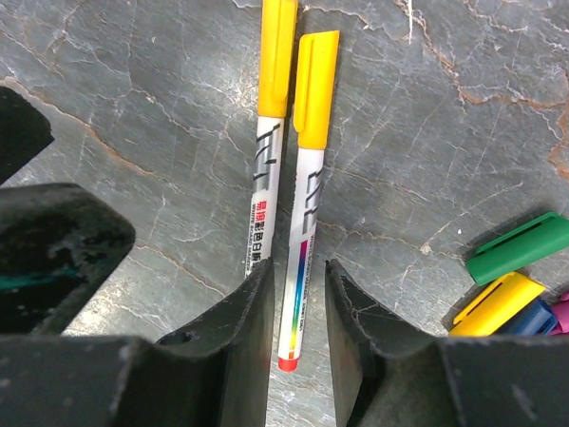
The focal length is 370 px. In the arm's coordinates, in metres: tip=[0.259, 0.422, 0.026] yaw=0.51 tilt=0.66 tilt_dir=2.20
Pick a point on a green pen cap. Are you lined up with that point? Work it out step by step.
Green pen cap: pixel (549, 233)
Spot straight below the gripper: (299, 269)
Offset right in the picture: about 0.095 m
Offset up in the picture: about 0.018 m
Picture right, in the arm's axes = (cos(yaw), sin(yaw)) = (cos(0.51), sin(0.51)) = (0.873, 0.488)
Picture up, in the arm's axes = (-sin(yaw), cos(yaw)) = (-0.488, 0.873)
Move = offset right * picture right + offset up * picture up = 0.095 * (0.873, 0.488) + 0.018 * (-0.488, 0.873) = (0.074, 0.062) m
New position = tip + move = (0.259, 0.422) + (0.074, 0.062) = (0.333, 0.484) m
Length of the move = sqrt(0.074^2 + 0.062^2) = 0.097 m
Lined up (within 0.02 m)? 0.097 >= 0.02, so no
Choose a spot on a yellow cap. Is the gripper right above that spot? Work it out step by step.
Yellow cap: pixel (317, 57)
Spot straight below the gripper: (299, 269)
Offset right in the picture: about 0.007 m
Offset up in the picture: about 0.080 m
Picture right, in the arm's axes = (cos(yaw), sin(yaw)) = (cos(0.51), sin(0.51)) = (0.873, 0.488)
Picture up, in the arm's axes = (-sin(yaw), cos(yaw)) = (-0.488, 0.873)
Move = offset right * picture right + offset up * picture up = 0.007 * (0.873, 0.488) + 0.080 * (-0.488, 0.873) = (-0.033, 0.073) m
New position = tip + move = (0.259, 0.422) + (-0.033, 0.073) = (0.226, 0.495) m
Length of the move = sqrt((-0.033)^2 + 0.073^2) = 0.080 m
Lined up (within 0.02 m)? 0.080 >= 0.02, so no
